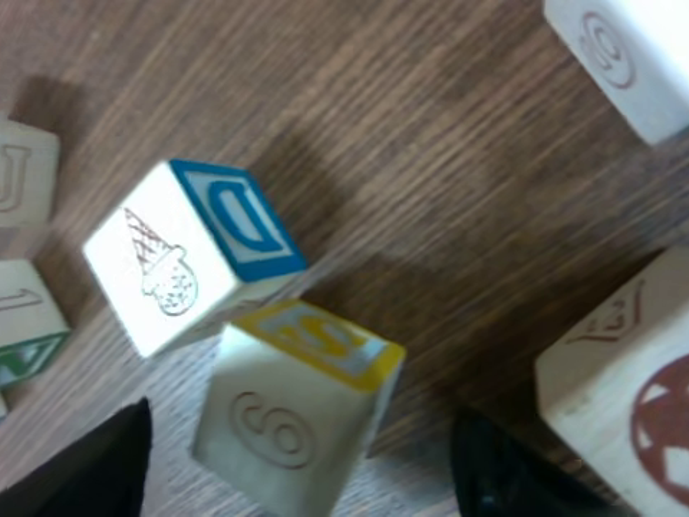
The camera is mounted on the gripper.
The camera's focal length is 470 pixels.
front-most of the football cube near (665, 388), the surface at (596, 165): The football cube near (665, 388)
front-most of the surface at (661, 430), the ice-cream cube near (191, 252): The surface at (661, 430)
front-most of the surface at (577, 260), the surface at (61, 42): The surface at (577, 260)
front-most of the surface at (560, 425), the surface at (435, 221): The surface at (560, 425)
